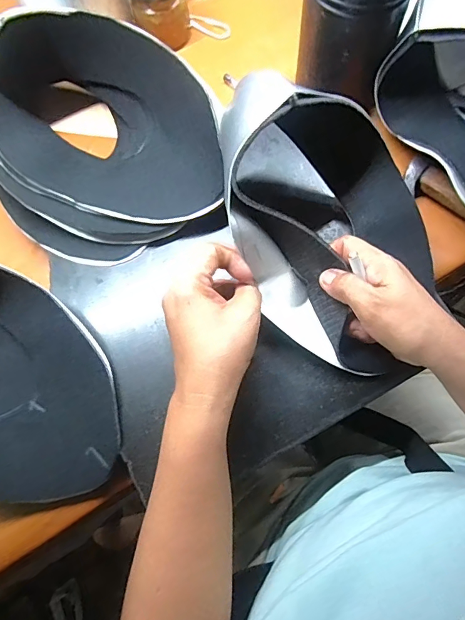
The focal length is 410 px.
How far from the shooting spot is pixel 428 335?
28.3cm

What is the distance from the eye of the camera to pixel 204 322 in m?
0.289

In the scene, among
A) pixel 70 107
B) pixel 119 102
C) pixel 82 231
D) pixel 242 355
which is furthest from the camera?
pixel 70 107

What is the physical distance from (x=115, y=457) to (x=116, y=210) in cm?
22.0

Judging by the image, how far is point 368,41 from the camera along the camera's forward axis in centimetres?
38.0

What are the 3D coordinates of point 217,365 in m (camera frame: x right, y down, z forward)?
(-0.010, 0.040, 0.285)

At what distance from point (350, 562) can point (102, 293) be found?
0.300 m

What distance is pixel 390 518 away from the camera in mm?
292

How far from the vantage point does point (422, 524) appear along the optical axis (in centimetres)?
26.2

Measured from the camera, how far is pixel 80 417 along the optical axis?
0.363 metres

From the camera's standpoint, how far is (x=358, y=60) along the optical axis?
15.39 inches

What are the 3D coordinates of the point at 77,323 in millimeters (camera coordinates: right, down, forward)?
(-132, 13, 357)

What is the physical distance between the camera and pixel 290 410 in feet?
1.147

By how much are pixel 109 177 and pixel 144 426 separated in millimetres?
234

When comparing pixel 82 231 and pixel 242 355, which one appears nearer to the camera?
pixel 242 355

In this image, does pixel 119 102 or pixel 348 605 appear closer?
pixel 348 605

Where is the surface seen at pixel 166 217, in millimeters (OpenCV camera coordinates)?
(-60, -84, 384)

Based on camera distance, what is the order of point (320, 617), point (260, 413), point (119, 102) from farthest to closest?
point (119, 102), point (260, 413), point (320, 617)

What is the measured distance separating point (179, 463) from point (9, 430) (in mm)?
176

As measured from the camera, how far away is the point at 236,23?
0.497 metres

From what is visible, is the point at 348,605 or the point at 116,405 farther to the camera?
the point at 116,405

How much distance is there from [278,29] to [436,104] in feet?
0.660

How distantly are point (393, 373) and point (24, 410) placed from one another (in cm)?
32.5
